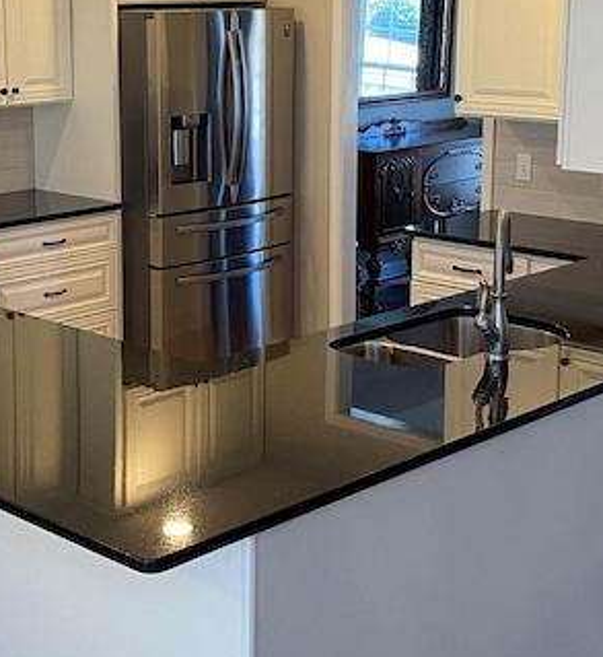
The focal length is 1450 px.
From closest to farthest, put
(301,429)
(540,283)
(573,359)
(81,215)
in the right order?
(301,429) < (573,359) < (540,283) < (81,215)

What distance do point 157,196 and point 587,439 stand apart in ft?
9.14

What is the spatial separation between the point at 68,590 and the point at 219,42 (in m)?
3.34

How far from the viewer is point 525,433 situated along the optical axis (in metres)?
3.29

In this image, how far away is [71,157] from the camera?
241 inches

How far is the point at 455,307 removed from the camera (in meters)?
4.06

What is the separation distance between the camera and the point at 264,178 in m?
6.18

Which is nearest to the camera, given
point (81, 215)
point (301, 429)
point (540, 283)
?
point (301, 429)

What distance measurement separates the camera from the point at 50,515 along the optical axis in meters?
2.48

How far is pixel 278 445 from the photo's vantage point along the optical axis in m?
2.87

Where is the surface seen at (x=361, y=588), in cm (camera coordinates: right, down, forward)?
(12, 51, 289)

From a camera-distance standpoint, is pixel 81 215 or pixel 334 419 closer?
pixel 334 419

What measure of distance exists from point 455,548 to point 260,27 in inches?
133

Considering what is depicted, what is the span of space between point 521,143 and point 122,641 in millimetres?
3166

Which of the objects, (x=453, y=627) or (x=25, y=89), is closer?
(x=453, y=627)

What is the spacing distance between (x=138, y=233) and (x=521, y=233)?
160cm

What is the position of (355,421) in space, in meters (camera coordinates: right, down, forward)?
(0.11, 0.19, 3.03)

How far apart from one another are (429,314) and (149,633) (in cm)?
147

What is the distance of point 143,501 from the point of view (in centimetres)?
256

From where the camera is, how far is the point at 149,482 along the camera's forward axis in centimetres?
265

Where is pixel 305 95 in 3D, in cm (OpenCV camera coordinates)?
(1, -100, 634)

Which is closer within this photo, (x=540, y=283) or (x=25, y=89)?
(x=540, y=283)

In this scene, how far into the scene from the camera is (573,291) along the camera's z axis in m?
4.29
